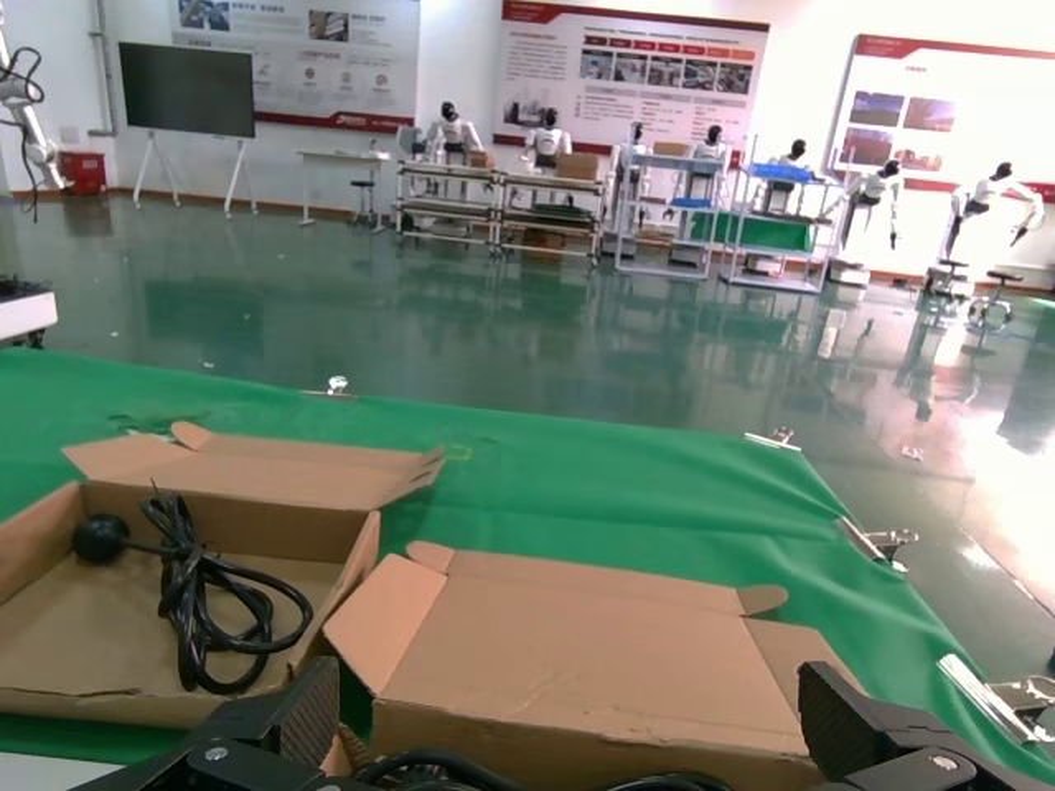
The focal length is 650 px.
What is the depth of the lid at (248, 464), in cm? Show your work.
Physical size ≈ 31.2 cm
Edge pixels: (75, 446), (431, 483)
Size in pixels = sqrt((431 - 75)^2 + (483 - 446)^2) = 358 px
Depth = focal length * physical size / size in pixels = 650 * 31.2 / 358 = 56.6 cm
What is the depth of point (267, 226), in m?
6.641
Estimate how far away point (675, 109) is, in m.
6.658
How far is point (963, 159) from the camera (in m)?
6.248
